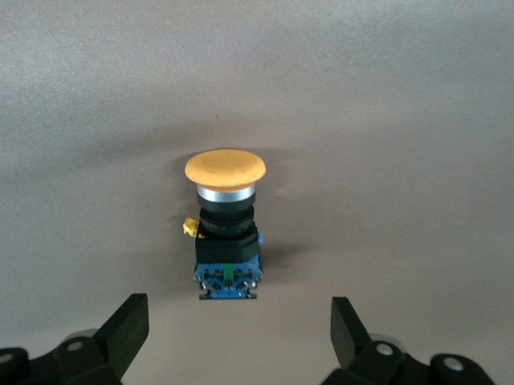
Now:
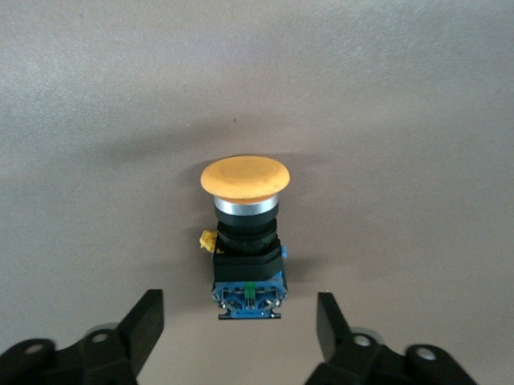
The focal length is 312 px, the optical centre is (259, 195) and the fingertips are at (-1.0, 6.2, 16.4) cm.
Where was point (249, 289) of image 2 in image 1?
[228, 271]
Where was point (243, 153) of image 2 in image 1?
[224, 147]
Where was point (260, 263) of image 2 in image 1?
[238, 247]
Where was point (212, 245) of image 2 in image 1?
[194, 231]
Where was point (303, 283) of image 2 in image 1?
[278, 267]
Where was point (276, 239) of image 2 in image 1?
[253, 225]
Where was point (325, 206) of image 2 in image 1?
[299, 198]
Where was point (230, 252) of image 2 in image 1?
[211, 236]
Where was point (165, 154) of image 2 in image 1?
[152, 146]
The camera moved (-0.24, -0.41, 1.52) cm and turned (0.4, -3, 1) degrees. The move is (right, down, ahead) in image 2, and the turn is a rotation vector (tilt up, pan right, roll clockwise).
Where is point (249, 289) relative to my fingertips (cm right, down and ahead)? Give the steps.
In image 1: (228, 271)
Lens distortion: small
Corrected for the turn = (228, 271) rotated by (-0.4, 3, -1) degrees = (246, 273)
Disparity in y = 273 - 289 = -16 px
Pixels from centre = 273 - 195 = 78 px
Depth = (focal length · move down - pixels from centre · move ahead) / disparity = (312 · (-0.41) - 78 · 1.52) / (-16) = (-127.92 - 118.56) / (-16) = -246.48 / (-16) = 15.4 cm
Right of the camera = (x - centre x) · depth / focal length = (249 - 259) · 15.4 / 312 = -0.5 cm
Down from the camera = (y - centre y) · depth / focal length = (289 - 195) · 15.4 / 312 = 4.6 cm
From the fingertips = (right, down, depth) - fingertips = (-0.5, 4.6, 15.4) - (-1.0, 6.2, 16.4) = (0.5, -1.6, -1.0) cm
Between the fingers? maybe
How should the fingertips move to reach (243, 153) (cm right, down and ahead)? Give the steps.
In image 1: (224, 147)
Lens distortion: small
Corrected for the turn = (224, 147) rotated by (-0.4, 3, -1) degrees = (240, 150)
Disparity in x = 240 - 243 = -3 px, too small to triangulate
Estimated depth ≈ 15.2 cm
Right of the camera = (x - centre x) · depth / focal length = (243 - 259) · 15.2 / 312 = -0.8 cm
Down from the camera = (y - centre y) · depth / focal length = (153 - 195) · 15.2 / 312 = -2.0 cm
From the fingertips = (right, down, depth) - fingertips = (-0.8, -2.0, 15.2) - (-1.0, 6.2, 16.4) = (0.2, -8.2, -1.2) cm
Between the fingers? no
